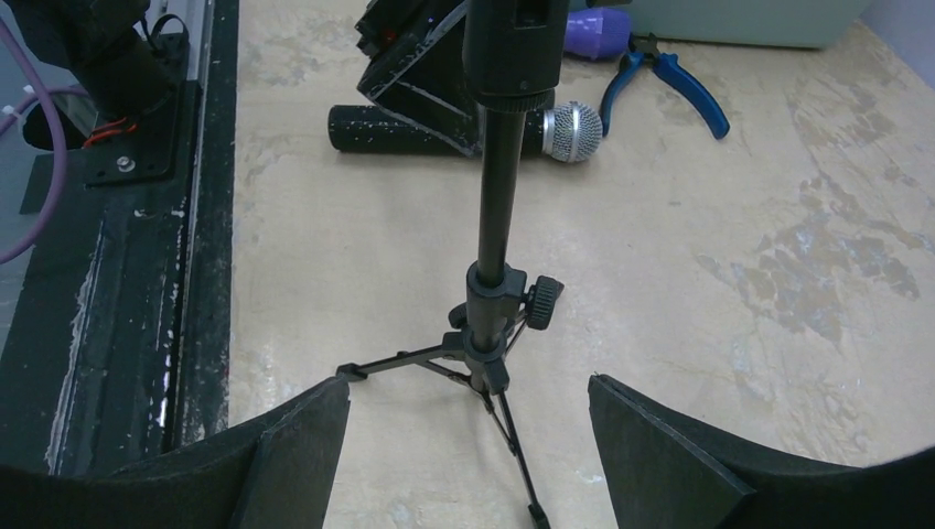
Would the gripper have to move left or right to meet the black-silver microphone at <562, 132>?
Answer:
right
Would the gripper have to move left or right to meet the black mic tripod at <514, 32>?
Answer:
right
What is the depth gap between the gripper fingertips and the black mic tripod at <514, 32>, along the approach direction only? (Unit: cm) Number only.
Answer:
1.7
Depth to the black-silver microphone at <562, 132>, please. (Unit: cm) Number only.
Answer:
39.5
